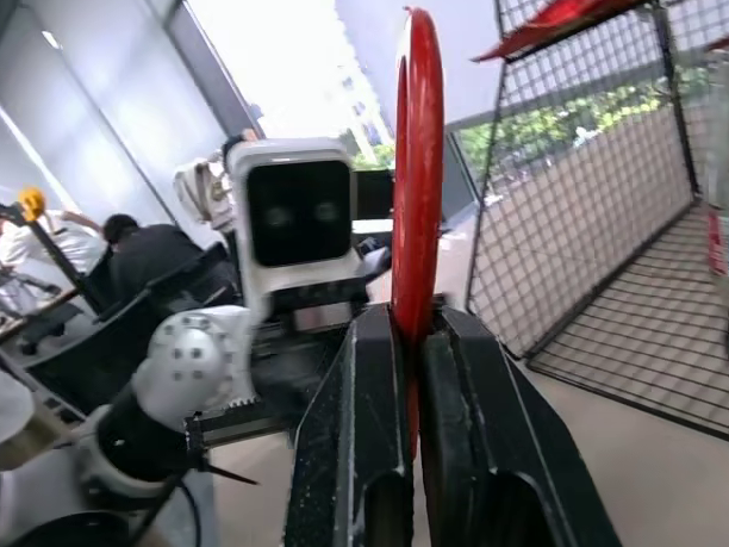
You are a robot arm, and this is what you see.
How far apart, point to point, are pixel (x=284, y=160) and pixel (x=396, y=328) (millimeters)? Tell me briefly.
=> My estimate is 116 mm.
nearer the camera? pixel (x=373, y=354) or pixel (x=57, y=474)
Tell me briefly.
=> That would be pixel (x=373, y=354).
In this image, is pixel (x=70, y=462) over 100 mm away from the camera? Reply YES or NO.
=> YES
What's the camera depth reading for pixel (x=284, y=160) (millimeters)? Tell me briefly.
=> Depth: 178 mm.
